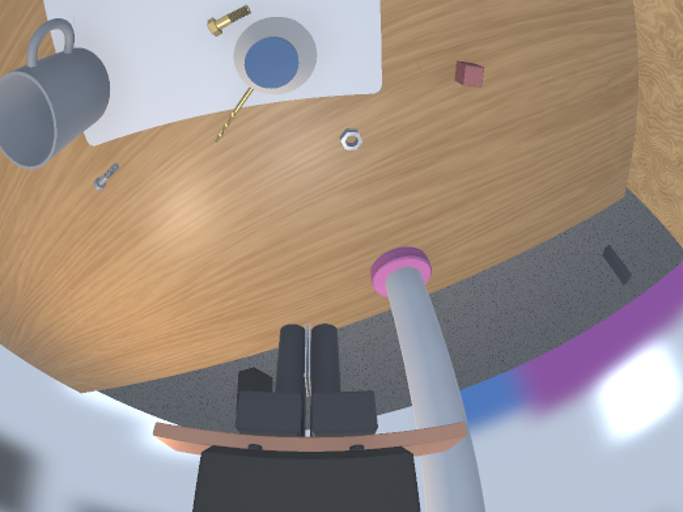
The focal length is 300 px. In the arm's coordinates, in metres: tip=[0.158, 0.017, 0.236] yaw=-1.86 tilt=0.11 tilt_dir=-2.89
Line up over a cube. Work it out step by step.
Cube: pixel (469, 73)
Where the gripper would land: (299, 142)
Gap right in the image ~ 0.161 m
Gap up in the image ~ 0.082 m
Image right, in the arm's axes = (cos(yaw), sin(yaw)) = (cos(-1.86), sin(-1.86)) = (-0.285, -0.958)
Image up, in the arm's axes = (-sin(yaw), cos(yaw)) = (0.958, -0.285)
Move = gap right * image right + gap up * image up = 0.161 * (-0.285, -0.958) + 0.082 * (0.958, -0.285) = (0.033, -0.178) m
Goal = tip + move = (0.158, 0.017) + (0.033, -0.178) = (0.191, -0.161) m
Length of the move = sqrt(0.033**2 + (-0.178)**2) = 0.181 m
Lined up before moving (within 0.02 m)? 0.181 >= 0.02, so no
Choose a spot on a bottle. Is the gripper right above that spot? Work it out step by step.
Bottle: pixel (275, 55)
Where the gripper would land: (299, 142)
Gap right in the image ~ -0.009 m
Gap up in the image ~ 0.104 m
Image right, in the arm's axes = (cos(yaw), sin(yaw)) = (cos(-1.86), sin(-1.86)) = (-0.285, -0.958)
Image up, in the arm's axes = (-sin(yaw), cos(yaw)) = (0.958, -0.285)
Move = gap right * image right + gap up * image up = -0.009 * (-0.285, -0.958) + 0.104 * (0.958, -0.285) = (0.102, -0.021) m
Goal = tip + move = (0.158, 0.017) + (0.102, -0.021) = (0.260, -0.004) m
Length of the move = sqrt(0.102**2 + (-0.021)**2) = 0.104 m
Lined up (within 0.02 m)? 0.104 >= 0.02, so no
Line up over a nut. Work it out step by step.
Nut: pixel (355, 143)
Where the gripper would land: (299, 142)
Gap right in the image ~ 0.057 m
Gap up in the image ~ -0.002 m
Image right, in the arm's axes = (cos(yaw), sin(yaw)) = (cos(-1.86), sin(-1.86)) = (-0.285, -0.958)
Image up, in the arm's axes = (-sin(yaw), cos(yaw)) = (0.958, -0.285)
Move = gap right * image right + gap up * image up = 0.057 * (-0.285, -0.958) + (-0.002) * (0.958, -0.285) = (-0.018, -0.054) m
Goal = tip + move = (0.158, 0.017) + (-0.018, -0.054) = (0.140, -0.037) m
Length of the move = sqrt((-0.018)**2 + (-0.054)**2) = 0.057 m
Lined up before moving (within 0.02 m)? 0.057 >= 0.02, so no
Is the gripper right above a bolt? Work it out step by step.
Bolt: pixel (227, 20)
Where the gripper would land: (299, 142)
Gap right in the image ~ -0.054 m
Gap up in the image ~ 0.129 m
Image right, in the arm's axes = (cos(yaw), sin(yaw)) = (cos(-1.86), sin(-1.86)) = (-0.285, -0.958)
Image up, in the arm's axes = (-sin(yaw), cos(yaw)) = (0.958, -0.285)
Move = gap right * image right + gap up * image up = -0.054 * (-0.285, -0.958) + 0.129 * (0.958, -0.285) = (0.139, 0.015) m
Goal = tip + move = (0.158, 0.017) + (0.139, 0.015) = (0.297, 0.032) m
Length of the move = sqrt(0.139**2 + 0.015**2) = 0.140 m
Lined up (within 0.02 m)? 0.140 >= 0.02, so no
